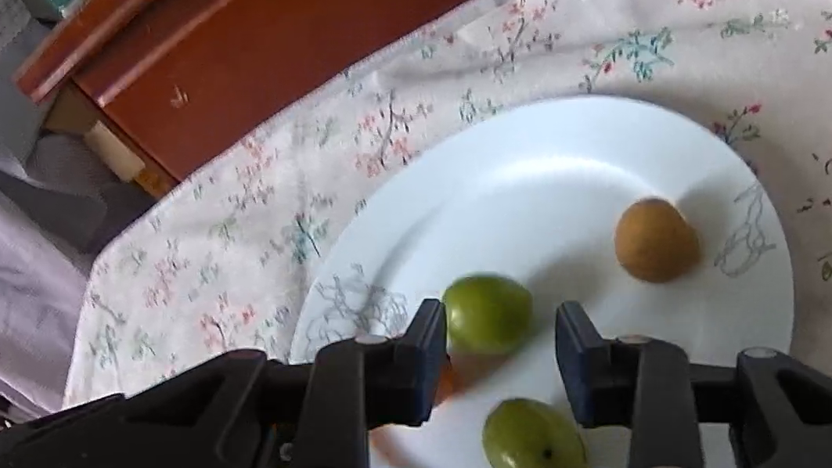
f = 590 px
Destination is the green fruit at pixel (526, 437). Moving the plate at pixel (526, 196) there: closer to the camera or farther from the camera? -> closer
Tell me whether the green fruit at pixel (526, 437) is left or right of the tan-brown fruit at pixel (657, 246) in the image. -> left
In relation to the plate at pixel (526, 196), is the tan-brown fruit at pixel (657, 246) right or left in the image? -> right
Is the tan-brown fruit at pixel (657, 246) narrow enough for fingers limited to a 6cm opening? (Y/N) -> Y
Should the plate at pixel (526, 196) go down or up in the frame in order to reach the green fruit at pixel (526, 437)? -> down
